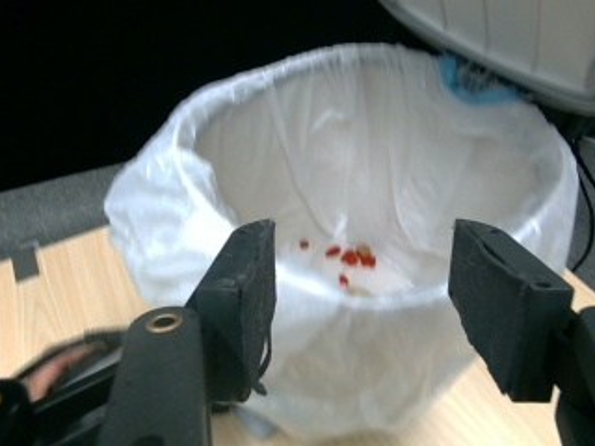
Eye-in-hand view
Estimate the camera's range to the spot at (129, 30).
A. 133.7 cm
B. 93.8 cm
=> B. 93.8 cm
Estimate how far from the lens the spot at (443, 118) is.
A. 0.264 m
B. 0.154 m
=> A. 0.264 m
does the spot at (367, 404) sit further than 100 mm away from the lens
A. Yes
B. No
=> A. Yes
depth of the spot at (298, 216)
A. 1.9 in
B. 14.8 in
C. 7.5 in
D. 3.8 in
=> B. 14.8 in
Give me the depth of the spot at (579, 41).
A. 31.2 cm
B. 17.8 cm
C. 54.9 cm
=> B. 17.8 cm
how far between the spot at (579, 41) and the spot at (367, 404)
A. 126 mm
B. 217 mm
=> B. 217 mm
